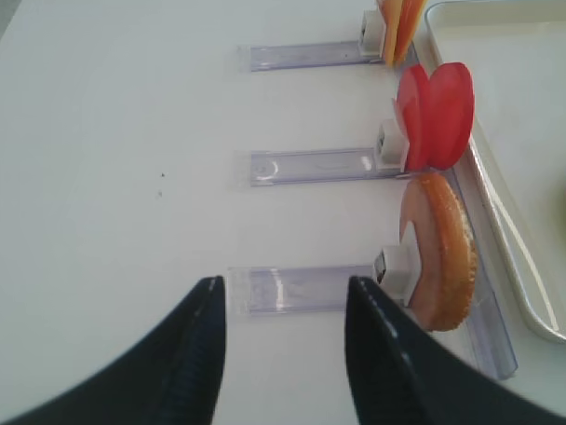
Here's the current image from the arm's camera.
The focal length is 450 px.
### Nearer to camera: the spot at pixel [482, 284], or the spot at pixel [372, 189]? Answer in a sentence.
The spot at pixel [482, 284] is in front.

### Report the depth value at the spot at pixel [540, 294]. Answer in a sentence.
The spot at pixel [540, 294] sits about 326mm away.

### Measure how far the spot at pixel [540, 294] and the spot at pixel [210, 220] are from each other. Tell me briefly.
Close to 249mm.

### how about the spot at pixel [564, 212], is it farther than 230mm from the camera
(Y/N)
Y

